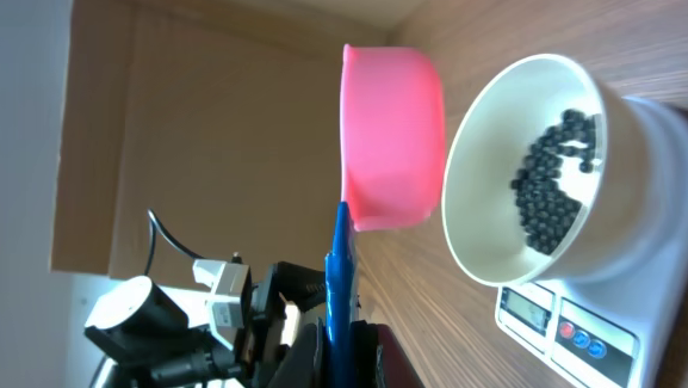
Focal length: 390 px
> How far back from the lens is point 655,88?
About 28.3 cm
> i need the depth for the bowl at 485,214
About 34.7 cm
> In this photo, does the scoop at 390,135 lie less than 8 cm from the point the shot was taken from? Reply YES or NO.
NO
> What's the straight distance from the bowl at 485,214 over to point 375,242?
About 49.2 cm
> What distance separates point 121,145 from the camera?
About 95.2 cm
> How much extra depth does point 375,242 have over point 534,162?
About 50.2 cm
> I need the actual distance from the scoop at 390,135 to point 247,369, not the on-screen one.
About 28.2 cm
